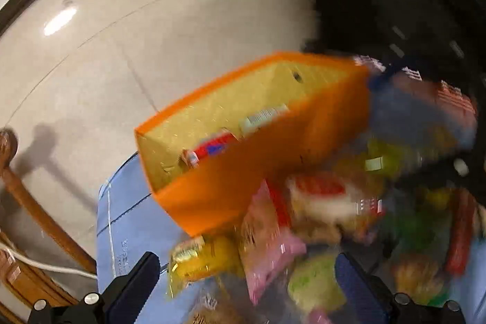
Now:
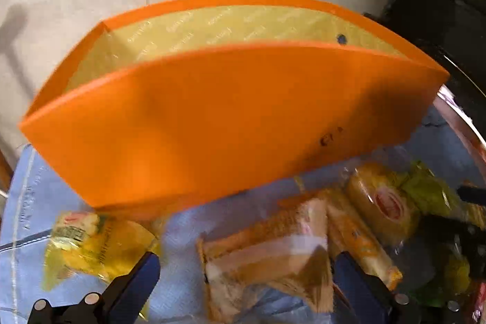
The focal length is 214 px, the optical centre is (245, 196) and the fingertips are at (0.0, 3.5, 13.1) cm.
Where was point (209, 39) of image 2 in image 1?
[211, 118]
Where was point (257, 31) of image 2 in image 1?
[238, 99]
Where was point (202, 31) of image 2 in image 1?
[204, 115]
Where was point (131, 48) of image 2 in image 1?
[163, 143]
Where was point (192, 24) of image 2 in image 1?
[196, 113]
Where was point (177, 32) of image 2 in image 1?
[189, 122]
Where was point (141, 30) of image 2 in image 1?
[165, 128]
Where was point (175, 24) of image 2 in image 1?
[185, 117]
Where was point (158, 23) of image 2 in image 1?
[174, 120]
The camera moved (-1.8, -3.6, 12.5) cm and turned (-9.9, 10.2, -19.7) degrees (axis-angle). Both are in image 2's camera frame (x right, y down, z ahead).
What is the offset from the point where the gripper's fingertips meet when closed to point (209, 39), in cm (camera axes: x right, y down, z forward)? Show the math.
Match in image 1: (211, 118)
Lens distortion: too large to triangulate
Depth by eye ≈ 21.3 cm
Right of the camera ≈ -4.5 cm
Down from the camera ≈ -19.7 cm
Offset = (right, down, depth) - fingertips = (-4.5, -19.7, 21.3) - (0.0, 3.5, 13.1) = (-4.5, -23.2, 8.2) cm
Between the fingers? no
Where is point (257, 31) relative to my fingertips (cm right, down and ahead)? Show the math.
Match in image 1: (238, 99)
Lens distortion: too large to triangulate
Depth by eye ≈ 22.1 cm
Right of the camera ≈ 1.6 cm
Down from the camera ≈ -21.8 cm
Offset = (right, down, depth) - fingertips = (1.6, -21.8, 22.1) - (0.0, 3.5, 13.1) = (1.6, -25.3, 9.0) cm
Between the fingers? no
